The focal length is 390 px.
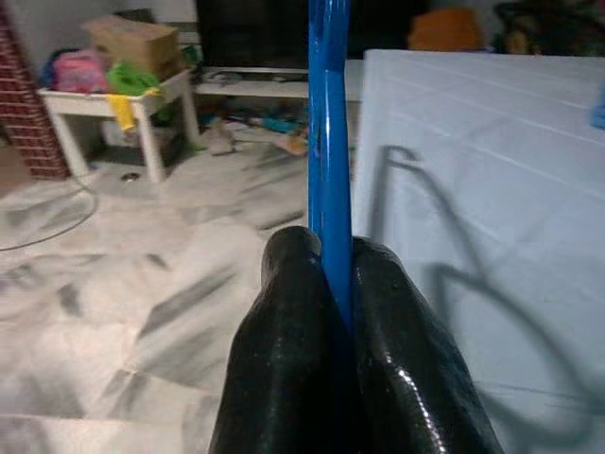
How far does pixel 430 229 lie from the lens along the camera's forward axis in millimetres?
249

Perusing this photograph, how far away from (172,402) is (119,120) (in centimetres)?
116.6

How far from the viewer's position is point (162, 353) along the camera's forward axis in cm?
101.3

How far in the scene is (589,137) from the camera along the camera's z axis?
38.5 cm

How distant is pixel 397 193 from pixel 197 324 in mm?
933

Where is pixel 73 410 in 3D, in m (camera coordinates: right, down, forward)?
(-0.540, 0.431, 0.889)

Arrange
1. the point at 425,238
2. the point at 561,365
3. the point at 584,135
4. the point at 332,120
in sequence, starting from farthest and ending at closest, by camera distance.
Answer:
the point at 584,135 → the point at 425,238 → the point at 561,365 → the point at 332,120

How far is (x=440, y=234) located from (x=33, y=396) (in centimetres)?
108.1

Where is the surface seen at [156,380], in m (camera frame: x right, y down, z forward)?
(-0.368, 0.384, 0.948)

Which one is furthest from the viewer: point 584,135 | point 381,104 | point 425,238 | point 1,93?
point 1,93

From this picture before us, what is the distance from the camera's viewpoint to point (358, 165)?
1.069 feet

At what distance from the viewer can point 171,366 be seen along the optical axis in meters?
0.979

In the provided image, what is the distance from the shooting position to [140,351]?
3.332ft

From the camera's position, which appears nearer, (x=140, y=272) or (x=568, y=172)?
(x=568, y=172)

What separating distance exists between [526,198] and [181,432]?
865mm

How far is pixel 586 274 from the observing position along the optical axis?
0.214 metres

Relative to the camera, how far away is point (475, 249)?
0.232 metres

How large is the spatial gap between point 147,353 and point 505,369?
102.5 cm

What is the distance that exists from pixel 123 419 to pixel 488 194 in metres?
0.933

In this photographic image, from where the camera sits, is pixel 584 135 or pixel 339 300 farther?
pixel 584 135

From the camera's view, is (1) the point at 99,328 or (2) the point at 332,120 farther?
(1) the point at 99,328

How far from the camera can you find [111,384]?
3.090 ft

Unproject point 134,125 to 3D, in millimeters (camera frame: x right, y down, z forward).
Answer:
(-711, -428, 1595)
